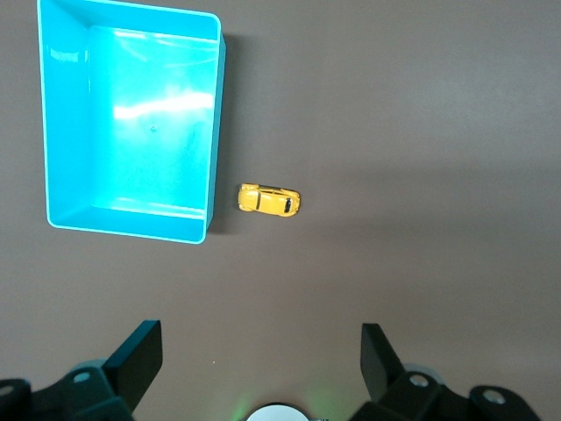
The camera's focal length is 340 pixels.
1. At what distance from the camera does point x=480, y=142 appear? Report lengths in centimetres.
57.9 centimetres
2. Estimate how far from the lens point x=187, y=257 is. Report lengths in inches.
24.7 inches
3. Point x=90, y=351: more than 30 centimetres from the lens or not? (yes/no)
yes
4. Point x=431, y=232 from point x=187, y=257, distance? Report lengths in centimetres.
45.1 centimetres
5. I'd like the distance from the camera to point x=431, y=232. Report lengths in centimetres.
61.7 centimetres
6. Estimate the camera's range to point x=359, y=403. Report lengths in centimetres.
70.3 centimetres
